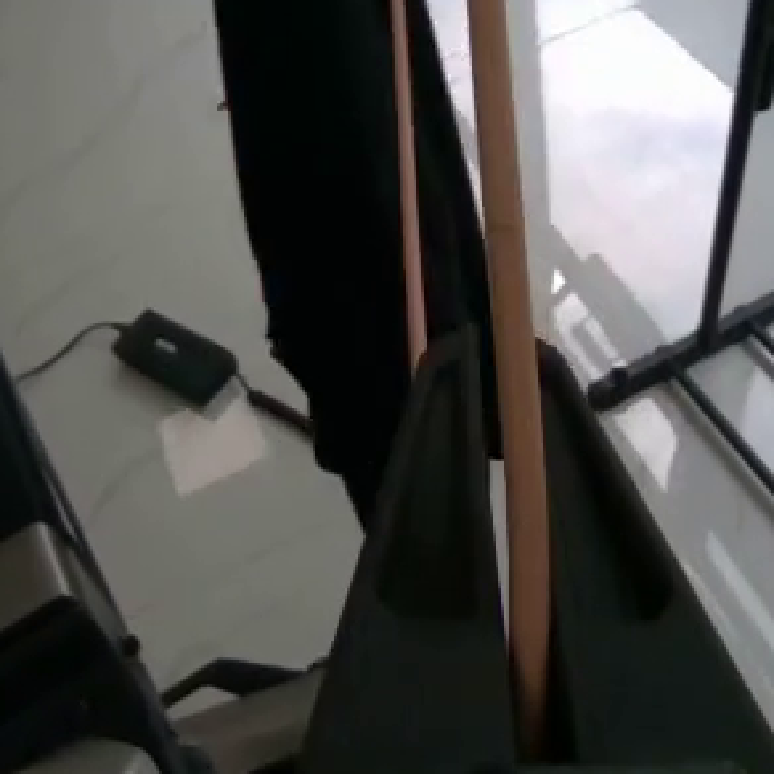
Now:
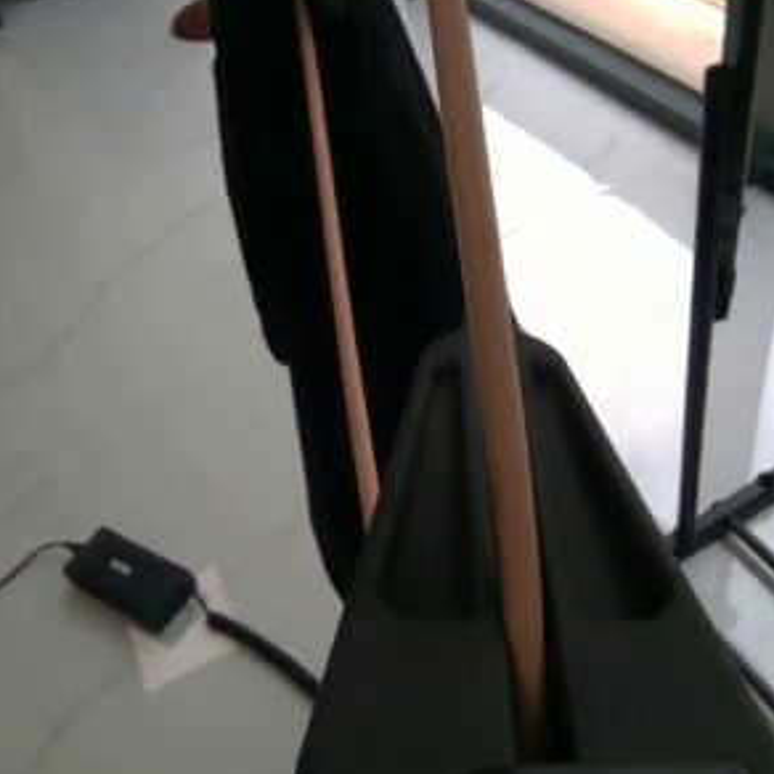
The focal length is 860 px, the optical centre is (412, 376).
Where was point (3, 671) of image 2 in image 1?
[60, 436]
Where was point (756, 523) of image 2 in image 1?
out of view
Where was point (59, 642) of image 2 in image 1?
[110, 412]
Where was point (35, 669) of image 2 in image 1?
[89, 435]
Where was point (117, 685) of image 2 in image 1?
[165, 451]
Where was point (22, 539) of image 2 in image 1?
[72, 319]
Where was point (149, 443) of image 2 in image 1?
[191, 234]
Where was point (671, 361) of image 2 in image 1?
[710, 172]
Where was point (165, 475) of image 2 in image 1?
[207, 264]
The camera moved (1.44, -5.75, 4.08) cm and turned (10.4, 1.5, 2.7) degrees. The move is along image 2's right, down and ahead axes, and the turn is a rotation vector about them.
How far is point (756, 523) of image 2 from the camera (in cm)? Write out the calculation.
Same point in image 1: out of view, so can't triangulate
Estimated depth ≈ 95.4 cm
